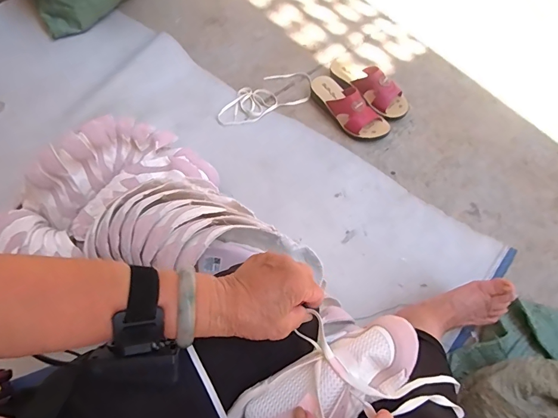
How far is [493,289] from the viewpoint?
65.9 centimetres

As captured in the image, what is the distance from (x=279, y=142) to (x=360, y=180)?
8.24 inches

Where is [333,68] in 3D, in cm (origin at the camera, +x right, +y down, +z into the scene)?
(13.9, -35.7, 99.1)

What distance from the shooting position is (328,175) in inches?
34.26

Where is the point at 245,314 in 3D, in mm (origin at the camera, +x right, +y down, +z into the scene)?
(-27, 86, 315)

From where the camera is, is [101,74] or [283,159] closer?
[283,159]

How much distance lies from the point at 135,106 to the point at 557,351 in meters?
1.023

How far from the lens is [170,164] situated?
0.771 metres

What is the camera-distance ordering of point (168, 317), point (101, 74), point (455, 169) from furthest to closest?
point (101, 74)
point (455, 169)
point (168, 317)

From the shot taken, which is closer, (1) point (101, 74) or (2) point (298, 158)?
(2) point (298, 158)

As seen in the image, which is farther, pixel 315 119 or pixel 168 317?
pixel 315 119

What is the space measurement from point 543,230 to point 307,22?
0.807 meters

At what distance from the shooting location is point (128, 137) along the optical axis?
0.767 metres

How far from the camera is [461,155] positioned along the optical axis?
2.988 feet

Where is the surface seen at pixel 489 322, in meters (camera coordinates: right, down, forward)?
(0.365, 0.197, 0.678)

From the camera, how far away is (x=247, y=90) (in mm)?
990

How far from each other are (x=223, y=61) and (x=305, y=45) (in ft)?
0.745

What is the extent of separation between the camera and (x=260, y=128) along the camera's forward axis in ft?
3.076

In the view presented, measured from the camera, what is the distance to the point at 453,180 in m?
0.877

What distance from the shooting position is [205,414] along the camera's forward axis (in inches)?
14.64

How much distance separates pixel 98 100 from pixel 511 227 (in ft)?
3.288

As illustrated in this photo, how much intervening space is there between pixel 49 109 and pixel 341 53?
784mm

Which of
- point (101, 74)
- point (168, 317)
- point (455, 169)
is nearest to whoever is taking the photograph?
point (168, 317)
